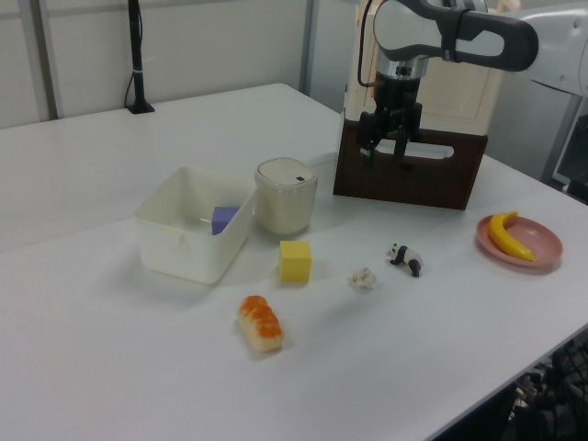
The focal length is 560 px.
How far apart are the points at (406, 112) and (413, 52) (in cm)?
24.2
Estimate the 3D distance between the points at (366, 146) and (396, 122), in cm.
8.0
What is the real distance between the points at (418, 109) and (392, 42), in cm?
26.5
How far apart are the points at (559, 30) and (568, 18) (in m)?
0.017
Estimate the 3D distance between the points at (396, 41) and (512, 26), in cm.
16.9
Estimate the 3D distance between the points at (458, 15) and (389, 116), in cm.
29.0
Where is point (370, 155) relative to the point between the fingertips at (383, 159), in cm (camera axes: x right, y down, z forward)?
-3.1, -0.2, -4.5
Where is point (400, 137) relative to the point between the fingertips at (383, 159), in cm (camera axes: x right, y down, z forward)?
3.3, -4.3, 1.1
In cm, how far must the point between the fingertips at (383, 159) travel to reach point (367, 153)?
6.2
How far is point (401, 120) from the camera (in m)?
1.014
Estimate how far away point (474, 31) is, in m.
0.702
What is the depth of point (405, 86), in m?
0.951
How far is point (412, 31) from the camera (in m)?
0.768
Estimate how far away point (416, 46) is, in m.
0.773
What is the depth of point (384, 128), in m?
0.996
